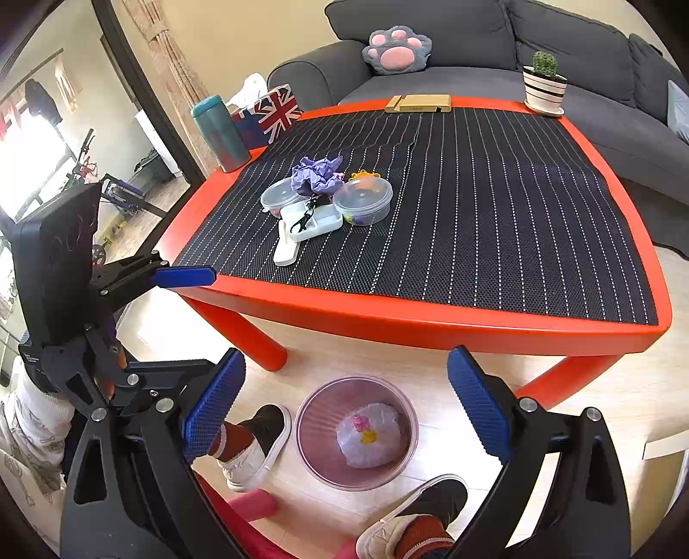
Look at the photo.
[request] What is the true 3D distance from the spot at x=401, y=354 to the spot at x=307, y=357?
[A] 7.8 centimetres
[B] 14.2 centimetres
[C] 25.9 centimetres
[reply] C
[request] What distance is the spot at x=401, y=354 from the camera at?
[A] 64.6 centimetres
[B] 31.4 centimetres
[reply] A
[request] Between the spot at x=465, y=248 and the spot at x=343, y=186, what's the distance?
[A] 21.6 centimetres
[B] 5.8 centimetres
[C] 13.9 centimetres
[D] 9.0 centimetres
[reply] C
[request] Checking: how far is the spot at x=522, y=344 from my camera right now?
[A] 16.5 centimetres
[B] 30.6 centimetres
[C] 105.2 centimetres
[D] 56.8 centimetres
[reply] A
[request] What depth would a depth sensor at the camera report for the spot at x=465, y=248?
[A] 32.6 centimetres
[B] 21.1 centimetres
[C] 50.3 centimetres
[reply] B
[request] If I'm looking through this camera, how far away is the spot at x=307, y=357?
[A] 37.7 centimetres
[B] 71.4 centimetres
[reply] B
